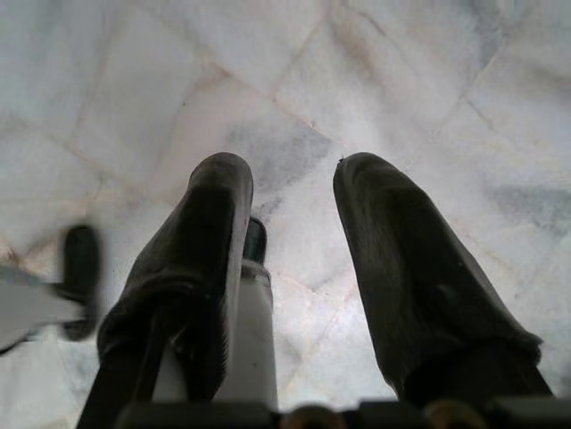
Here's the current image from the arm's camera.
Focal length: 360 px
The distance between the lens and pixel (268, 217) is 64.8 centimetres.
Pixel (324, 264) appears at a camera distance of 66.0 centimetres.
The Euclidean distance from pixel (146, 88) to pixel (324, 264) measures 44.2 centimetres.
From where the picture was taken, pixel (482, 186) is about 66.4 centimetres away.
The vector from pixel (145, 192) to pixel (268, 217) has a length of 22.1 centimetres.
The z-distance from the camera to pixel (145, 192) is 63.7 centimetres.
